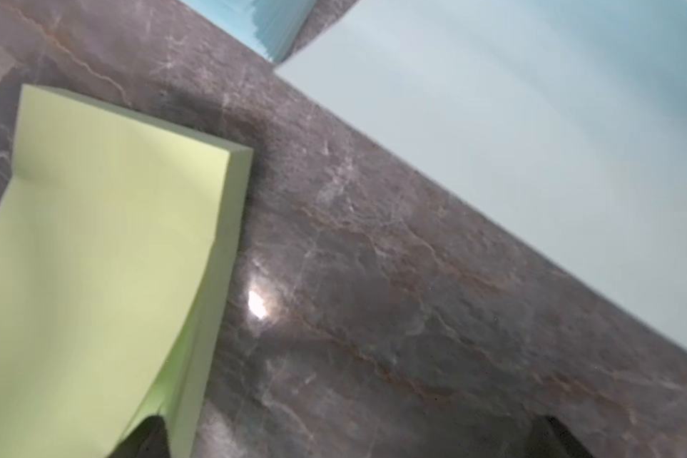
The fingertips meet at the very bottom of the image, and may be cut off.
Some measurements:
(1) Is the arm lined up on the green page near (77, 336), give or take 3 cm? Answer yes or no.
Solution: No.
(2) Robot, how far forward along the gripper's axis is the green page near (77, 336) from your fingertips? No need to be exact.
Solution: 1 cm.
